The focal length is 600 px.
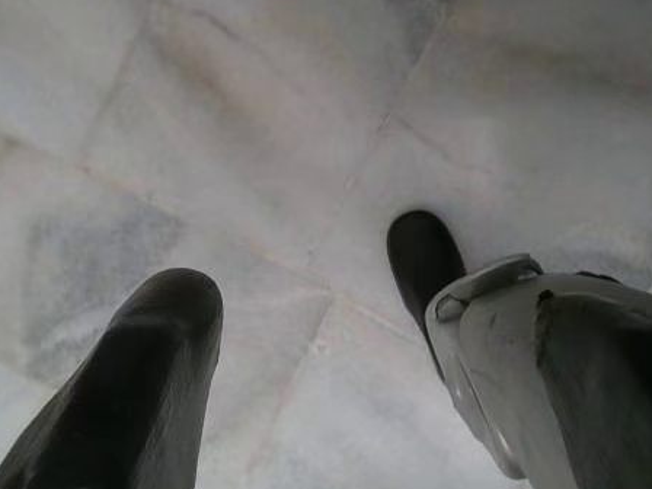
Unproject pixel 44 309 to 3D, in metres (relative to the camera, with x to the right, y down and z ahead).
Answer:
(-0.330, 0.076, 0.682)

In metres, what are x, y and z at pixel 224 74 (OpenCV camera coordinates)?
(-0.109, -0.182, 0.628)

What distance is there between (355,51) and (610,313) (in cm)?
56.4

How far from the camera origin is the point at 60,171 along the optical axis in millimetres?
661

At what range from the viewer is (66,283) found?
67.6 cm

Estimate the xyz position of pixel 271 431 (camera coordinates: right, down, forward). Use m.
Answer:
(-0.063, 0.213, 0.667)

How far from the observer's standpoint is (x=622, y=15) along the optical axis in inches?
22.63

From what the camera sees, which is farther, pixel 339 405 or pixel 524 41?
pixel 339 405

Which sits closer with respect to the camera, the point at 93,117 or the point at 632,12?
the point at 632,12

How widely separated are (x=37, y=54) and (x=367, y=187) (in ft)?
1.300

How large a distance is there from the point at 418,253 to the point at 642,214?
0.763 feet

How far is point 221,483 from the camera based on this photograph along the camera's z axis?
680 millimetres

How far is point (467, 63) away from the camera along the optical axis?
1.962 ft

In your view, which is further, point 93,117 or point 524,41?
point 93,117

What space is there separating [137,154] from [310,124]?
197mm

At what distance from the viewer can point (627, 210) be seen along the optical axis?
1.961ft

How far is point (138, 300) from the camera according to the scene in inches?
3.44

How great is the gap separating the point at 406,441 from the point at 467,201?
0.896 feet

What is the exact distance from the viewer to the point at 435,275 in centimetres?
59.2

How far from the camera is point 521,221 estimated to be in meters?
0.612

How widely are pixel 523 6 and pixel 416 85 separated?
0.129 metres
